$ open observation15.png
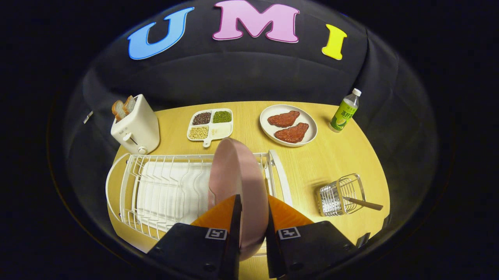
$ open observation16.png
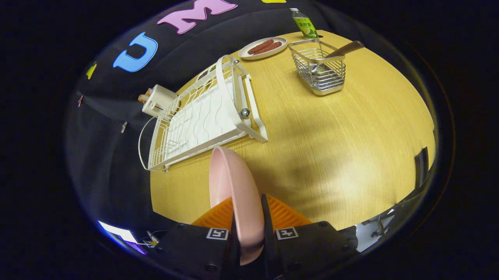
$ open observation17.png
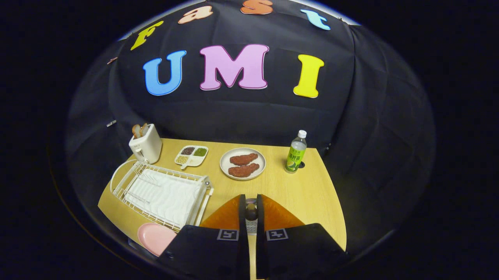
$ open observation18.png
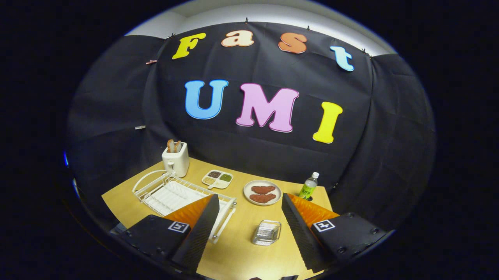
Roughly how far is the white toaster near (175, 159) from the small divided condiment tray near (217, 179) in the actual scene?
0.25 m
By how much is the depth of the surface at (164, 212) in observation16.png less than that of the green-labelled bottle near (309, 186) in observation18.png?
0.17 m
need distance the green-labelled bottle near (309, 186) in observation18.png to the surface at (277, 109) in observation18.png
0.50 m
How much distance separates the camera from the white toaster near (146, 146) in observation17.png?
0.44 m
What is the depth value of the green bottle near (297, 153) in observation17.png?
0.45 m
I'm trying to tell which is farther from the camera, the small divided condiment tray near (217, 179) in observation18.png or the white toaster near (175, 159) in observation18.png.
the small divided condiment tray
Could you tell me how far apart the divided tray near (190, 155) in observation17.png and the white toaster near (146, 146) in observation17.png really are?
0.24 m
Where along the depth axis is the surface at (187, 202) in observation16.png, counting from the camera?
0.27 m
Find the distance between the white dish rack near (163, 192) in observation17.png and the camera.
0.37 m
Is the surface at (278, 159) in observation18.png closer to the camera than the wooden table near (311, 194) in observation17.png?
nope
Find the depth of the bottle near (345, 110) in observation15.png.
0.34 m
